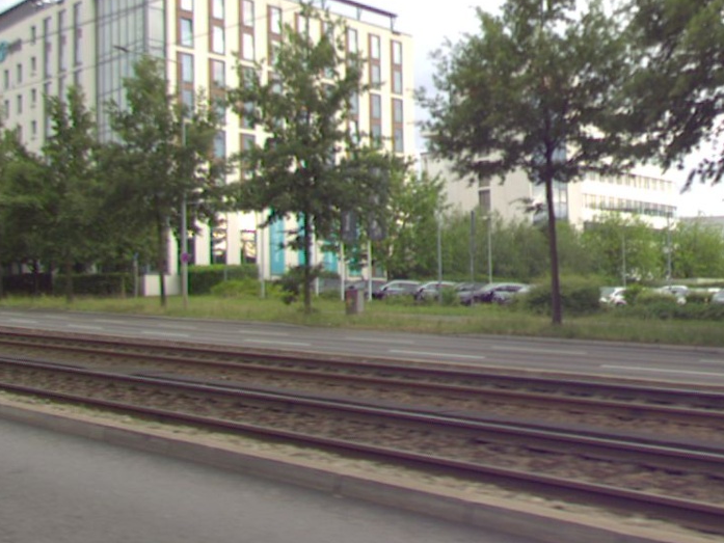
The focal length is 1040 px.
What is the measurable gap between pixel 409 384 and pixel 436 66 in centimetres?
1786

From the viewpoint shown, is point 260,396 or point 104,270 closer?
point 260,396

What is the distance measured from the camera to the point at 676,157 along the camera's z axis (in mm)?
23627

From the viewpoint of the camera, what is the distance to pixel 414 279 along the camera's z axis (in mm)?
76293

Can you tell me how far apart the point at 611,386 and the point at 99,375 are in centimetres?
775

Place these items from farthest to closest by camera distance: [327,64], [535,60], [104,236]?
[104,236] > [327,64] > [535,60]

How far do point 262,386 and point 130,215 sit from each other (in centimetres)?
3577

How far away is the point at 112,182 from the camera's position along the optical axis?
172 ft

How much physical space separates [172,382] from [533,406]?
589 centimetres

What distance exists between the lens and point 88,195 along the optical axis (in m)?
50.1

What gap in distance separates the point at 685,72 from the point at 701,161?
3.95 m

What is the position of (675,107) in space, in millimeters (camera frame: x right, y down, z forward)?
(7357, -3769, 23481)

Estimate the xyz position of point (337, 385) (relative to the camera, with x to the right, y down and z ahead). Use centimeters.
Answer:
(-29, 153, 1465)

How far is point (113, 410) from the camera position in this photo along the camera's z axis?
11.9 metres

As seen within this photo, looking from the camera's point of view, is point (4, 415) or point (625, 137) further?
point (625, 137)

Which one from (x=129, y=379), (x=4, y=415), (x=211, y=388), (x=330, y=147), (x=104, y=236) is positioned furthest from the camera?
(x=104, y=236)

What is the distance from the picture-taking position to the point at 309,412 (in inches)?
458

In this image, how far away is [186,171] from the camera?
49.9m

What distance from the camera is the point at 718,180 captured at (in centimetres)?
2480

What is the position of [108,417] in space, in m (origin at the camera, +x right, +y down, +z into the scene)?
(-2.54, 1.47, 11.47)

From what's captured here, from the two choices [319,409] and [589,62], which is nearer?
[319,409]

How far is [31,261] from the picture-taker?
8397cm

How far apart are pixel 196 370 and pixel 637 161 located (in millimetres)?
13004
